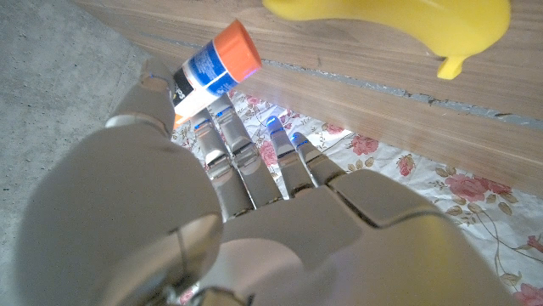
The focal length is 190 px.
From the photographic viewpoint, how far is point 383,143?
0.459 m

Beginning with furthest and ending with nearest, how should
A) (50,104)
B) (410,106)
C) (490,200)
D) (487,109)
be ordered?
1. (50,104)
2. (490,200)
3. (410,106)
4. (487,109)

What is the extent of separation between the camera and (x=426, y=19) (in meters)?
0.105

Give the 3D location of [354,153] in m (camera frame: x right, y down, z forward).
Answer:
(0.222, -0.010, 0.485)

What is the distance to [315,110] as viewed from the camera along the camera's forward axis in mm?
461

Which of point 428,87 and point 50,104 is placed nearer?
point 428,87

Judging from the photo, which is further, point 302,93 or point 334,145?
point 334,145

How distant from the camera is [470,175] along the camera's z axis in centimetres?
38.6

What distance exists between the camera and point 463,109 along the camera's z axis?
0.690 feet

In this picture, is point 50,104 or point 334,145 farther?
point 50,104

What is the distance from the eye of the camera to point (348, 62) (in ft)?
0.740

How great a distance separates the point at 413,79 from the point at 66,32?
0.880 m

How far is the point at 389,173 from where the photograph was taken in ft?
1.446

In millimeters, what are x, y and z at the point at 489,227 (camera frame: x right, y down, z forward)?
(410, 119, 352)

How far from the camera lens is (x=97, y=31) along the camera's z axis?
61.5 centimetres

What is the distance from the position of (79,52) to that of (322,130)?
788 mm

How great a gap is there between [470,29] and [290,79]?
265 millimetres

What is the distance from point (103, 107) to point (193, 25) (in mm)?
608

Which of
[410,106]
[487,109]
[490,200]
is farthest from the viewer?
[490,200]

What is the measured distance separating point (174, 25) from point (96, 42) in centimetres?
48.0

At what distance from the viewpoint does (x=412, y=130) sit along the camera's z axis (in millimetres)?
321

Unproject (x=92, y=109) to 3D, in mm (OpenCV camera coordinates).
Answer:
(-620, -157, 675)
